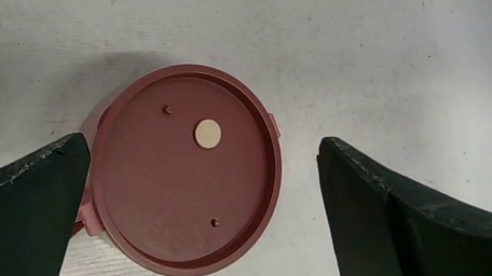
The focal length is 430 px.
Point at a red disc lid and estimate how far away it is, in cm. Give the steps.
Location: (187, 163)
Edges: (173, 275), (197, 66)
Span in pixels = √((197 - 173)² + (275 - 66)²) = 210 px
True span ≈ 14.2 cm
Depth = focal length × true span / span in pixels = 430 × 14.2 / 210 = 29.1 cm
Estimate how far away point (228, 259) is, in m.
0.29
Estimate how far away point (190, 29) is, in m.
0.38
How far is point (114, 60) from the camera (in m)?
0.34
